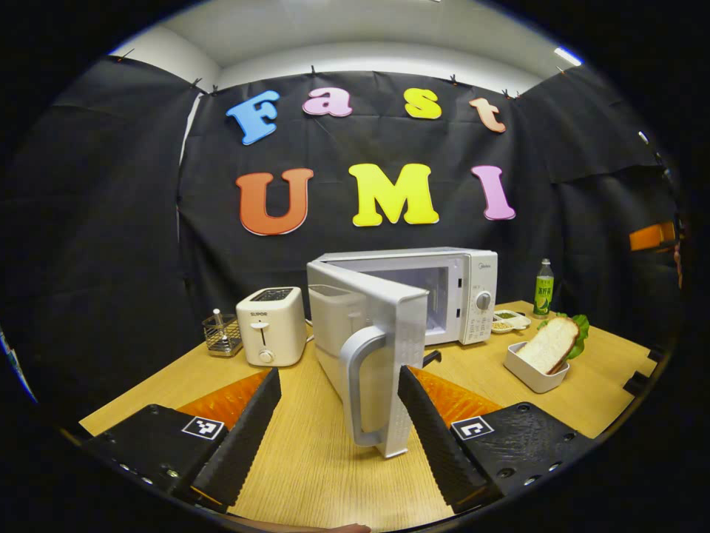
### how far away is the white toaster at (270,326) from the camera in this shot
Around 41.9cm.

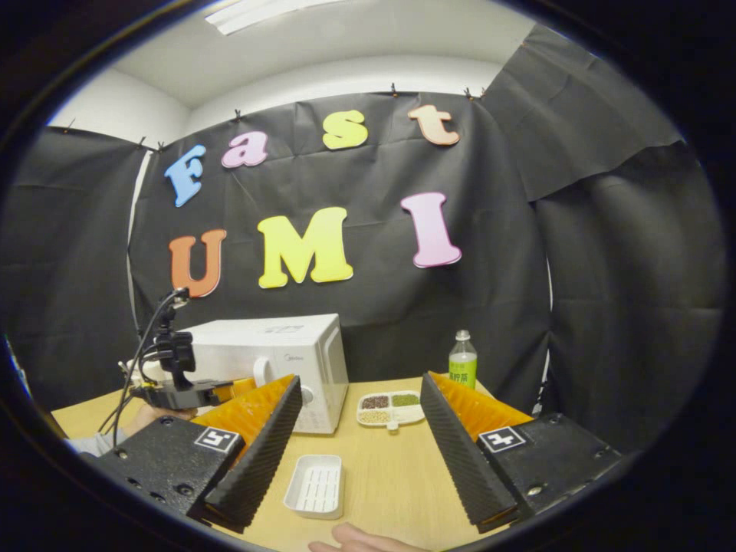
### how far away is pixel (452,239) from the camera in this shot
Around 85.1cm.

